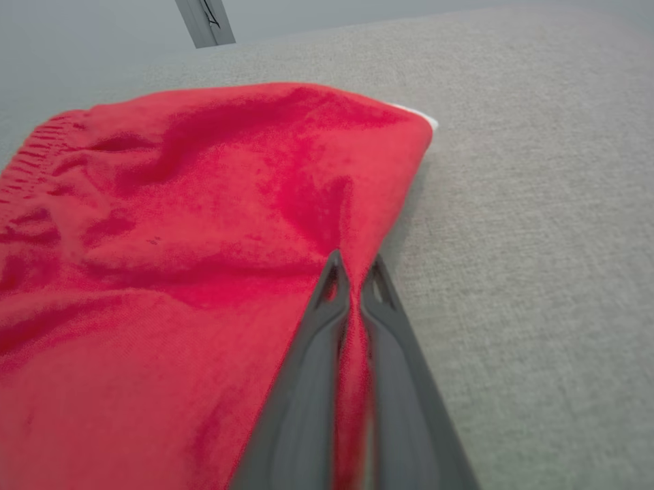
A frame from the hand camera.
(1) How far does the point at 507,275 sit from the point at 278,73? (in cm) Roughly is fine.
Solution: 21 centimetres
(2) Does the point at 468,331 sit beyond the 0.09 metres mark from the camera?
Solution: Yes.
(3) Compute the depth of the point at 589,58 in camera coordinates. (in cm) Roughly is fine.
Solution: Close to 21 centimetres.
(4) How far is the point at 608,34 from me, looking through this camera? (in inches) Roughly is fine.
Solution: Close to 9 inches.
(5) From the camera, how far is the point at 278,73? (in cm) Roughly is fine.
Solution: Roughly 24 centimetres from the viewpoint.
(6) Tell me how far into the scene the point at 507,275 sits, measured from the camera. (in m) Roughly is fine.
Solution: 0.12 metres from the camera.
